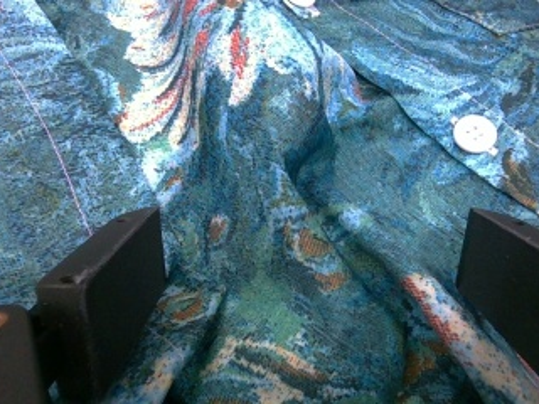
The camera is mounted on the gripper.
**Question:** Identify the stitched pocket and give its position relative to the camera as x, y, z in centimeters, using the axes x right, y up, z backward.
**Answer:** (8.3, 6.8, -13.3)

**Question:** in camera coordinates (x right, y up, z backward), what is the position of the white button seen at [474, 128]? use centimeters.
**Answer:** (6.1, 2.3, -11.4)

